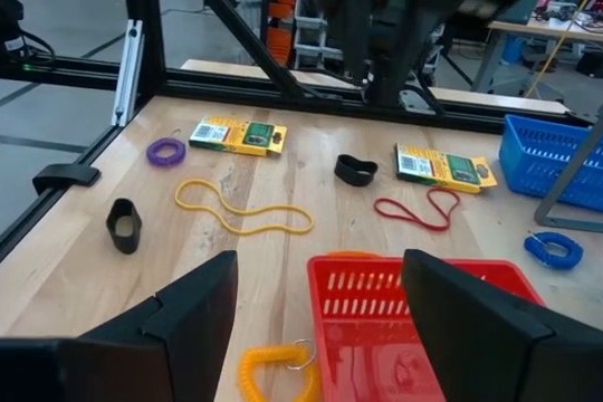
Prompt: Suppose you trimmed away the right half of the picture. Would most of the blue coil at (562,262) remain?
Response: No

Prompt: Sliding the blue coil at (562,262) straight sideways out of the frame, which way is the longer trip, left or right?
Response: Left

